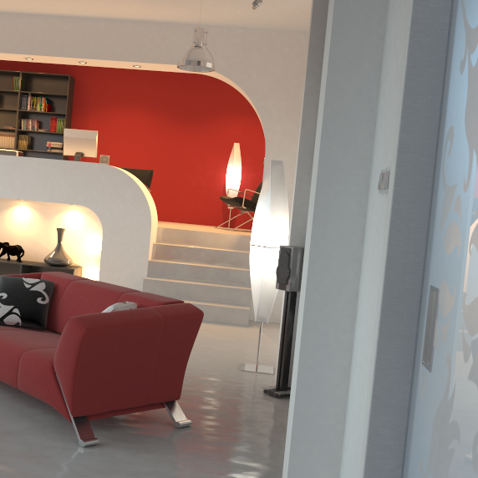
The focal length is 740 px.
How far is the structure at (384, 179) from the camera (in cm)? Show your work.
Edge pixels: (386, 168), (381, 193)
Actual size ≈ 8.2 cm
Size in pixels = √((386 - 381)² + (193 - 168)²) = 25 px
Distance from the camera = focal length · actual size / size in pixels = 740 · 8.2 / 25 = 242.7 cm
